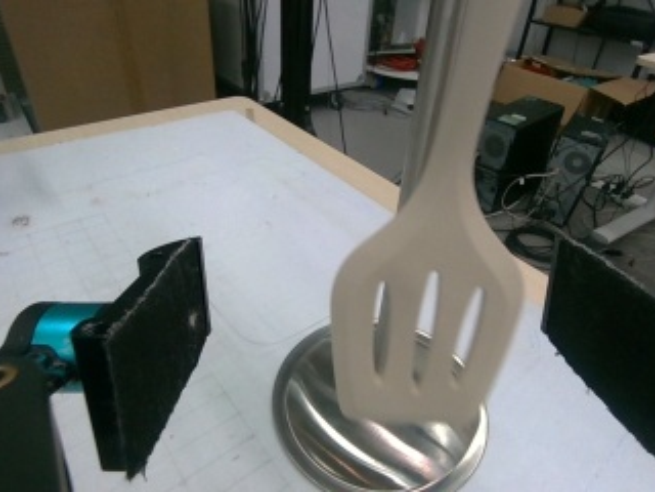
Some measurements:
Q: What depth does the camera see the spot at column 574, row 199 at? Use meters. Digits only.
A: 1.610
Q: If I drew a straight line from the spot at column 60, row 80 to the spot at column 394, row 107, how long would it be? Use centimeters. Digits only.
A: 170.7
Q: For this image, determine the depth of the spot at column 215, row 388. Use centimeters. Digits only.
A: 31.0
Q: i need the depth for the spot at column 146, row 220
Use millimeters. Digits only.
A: 469
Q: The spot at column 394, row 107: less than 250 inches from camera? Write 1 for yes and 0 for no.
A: 1
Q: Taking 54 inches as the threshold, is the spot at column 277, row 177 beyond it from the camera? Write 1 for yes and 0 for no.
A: 0
